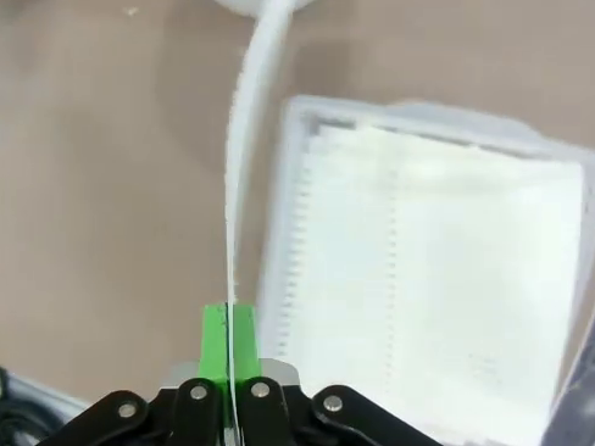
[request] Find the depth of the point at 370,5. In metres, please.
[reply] 0.297
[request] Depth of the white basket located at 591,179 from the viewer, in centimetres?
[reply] 27.7
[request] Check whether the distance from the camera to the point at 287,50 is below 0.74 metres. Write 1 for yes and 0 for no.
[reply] 1
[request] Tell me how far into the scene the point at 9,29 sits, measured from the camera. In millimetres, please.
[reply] 332
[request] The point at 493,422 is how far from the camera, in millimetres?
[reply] 322
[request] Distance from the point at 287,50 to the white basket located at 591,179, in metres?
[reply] 0.247
